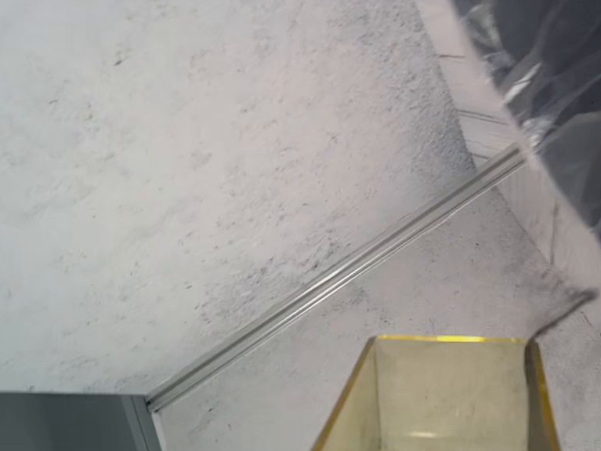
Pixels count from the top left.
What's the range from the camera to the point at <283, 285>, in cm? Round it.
approximately 86 cm
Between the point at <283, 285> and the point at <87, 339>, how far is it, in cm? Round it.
approximately 26 cm
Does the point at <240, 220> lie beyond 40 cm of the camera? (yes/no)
yes
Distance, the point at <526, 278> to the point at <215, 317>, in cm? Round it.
approximately 48 cm
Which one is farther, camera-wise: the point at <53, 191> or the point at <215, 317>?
the point at <215, 317>
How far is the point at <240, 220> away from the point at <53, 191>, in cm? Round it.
approximately 20 cm
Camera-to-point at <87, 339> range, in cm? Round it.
approximately 74 cm
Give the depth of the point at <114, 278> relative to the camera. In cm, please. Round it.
approximately 67 cm
